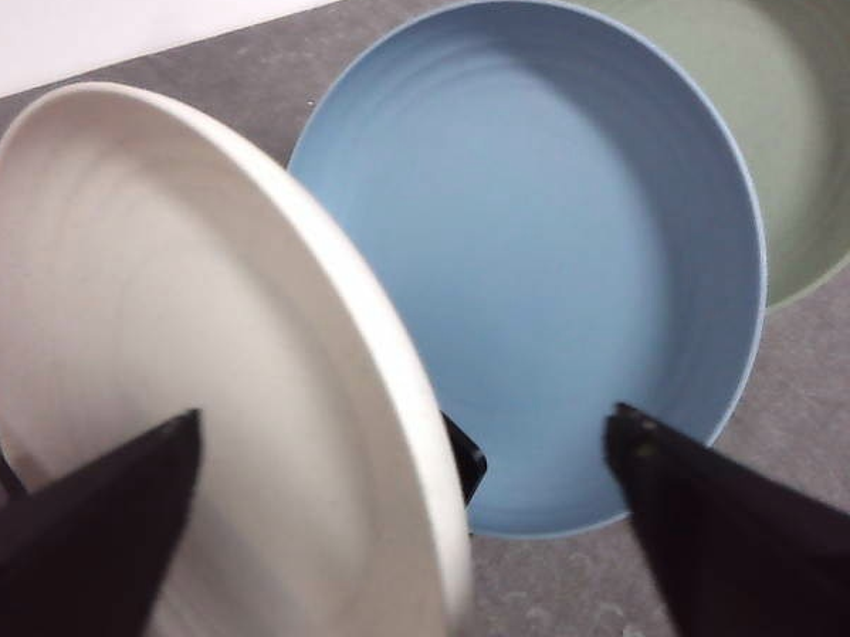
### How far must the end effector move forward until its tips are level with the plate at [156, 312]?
63 millimetres

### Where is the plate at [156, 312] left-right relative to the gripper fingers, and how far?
Left 74 millimetres

